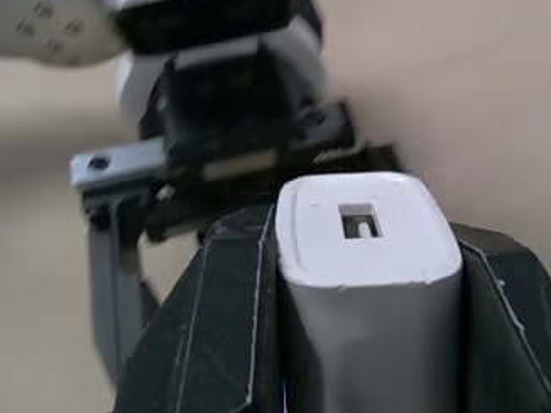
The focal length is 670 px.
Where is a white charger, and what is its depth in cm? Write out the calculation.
Location: (369, 253)
Edge pixels: (291, 363), (457, 363)
Span in the image = 457 - 291 = 166 px
True span ≈ 1.9 cm
Depth = focal length · true span / span in the image = 670 · 1.9 / 166 = 7.7 cm
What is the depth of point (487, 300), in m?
0.072
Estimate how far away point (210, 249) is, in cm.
7.7
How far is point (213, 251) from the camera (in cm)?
7.7
